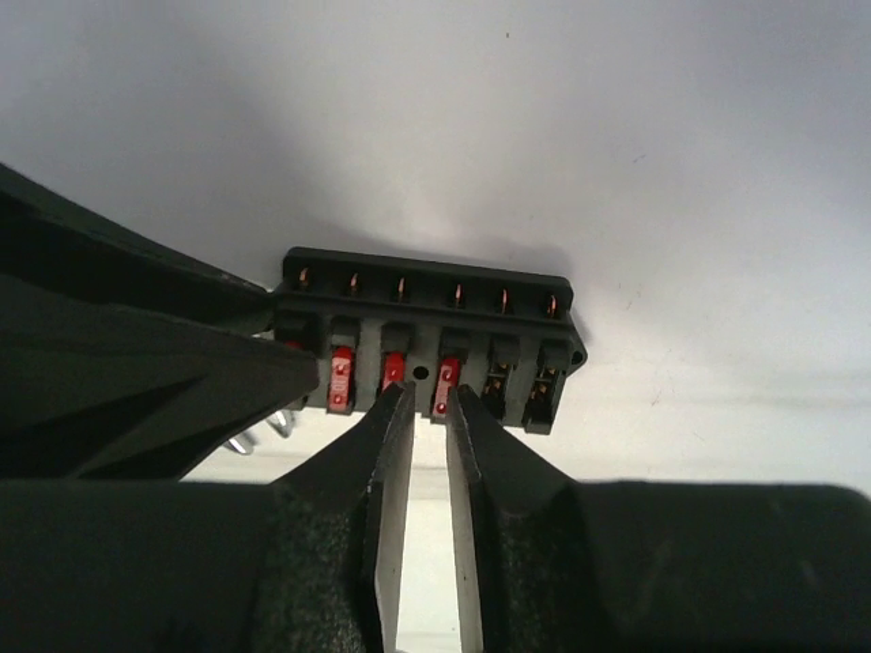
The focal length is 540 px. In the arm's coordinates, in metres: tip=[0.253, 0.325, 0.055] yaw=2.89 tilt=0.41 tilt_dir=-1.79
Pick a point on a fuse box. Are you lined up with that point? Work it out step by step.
Fuse box: at (426, 267)
Going straight down, the gripper lands at: (422, 361)
Offset right in the picture ≈ 0.001 m
Offset up in the picture ≈ 0.024 m
Picture right, in the arm's axes = (cos(yaw), sin(yaw)) = (cos(2.89), sin(2.89)) = (-0.969, 0.249)
Picture up, in the arm's axes = (-sin(yaw), cos(yaw)) = (-0.249, -0.969)
Move = offset right · picture right + offset up · picture up = 0.001 · (-0.969, 0.249) + 0.024 · (-0.249, -0.969) = (-0.007, -0.023) m
New position = tip + move = (0.253, 0.325) + (-0.007, -0.023) = (0.246, 0.302) m
Distance to move = √((-0.007)² + (-0.023)²) = 0.024 m
Lined up (within 0.02 m)? 0.024 ≥ 0.02, so no
